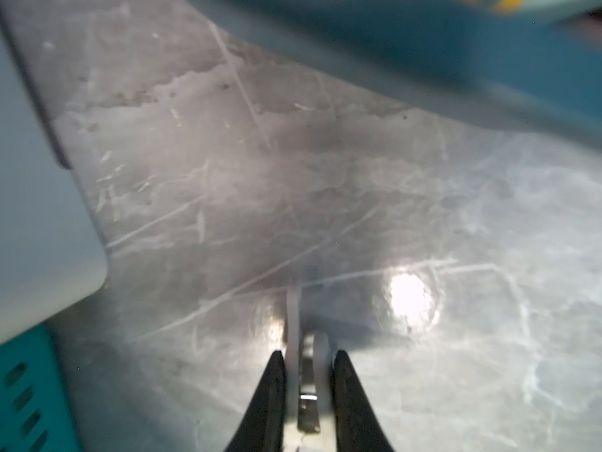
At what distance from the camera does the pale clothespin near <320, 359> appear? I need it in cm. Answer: It's 9.4 centimetres away.
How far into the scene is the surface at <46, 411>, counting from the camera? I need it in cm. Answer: The depth is 11.1 centimetres.
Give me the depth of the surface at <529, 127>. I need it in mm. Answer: It's 76 millimetres away.
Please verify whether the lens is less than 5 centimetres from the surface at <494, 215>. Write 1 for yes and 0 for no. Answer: 0
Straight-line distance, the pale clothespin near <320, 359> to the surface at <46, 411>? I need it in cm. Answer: Best guess: 11.8 centimetres.
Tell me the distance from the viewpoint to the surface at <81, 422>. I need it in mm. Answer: Looks like 130 millimetres.
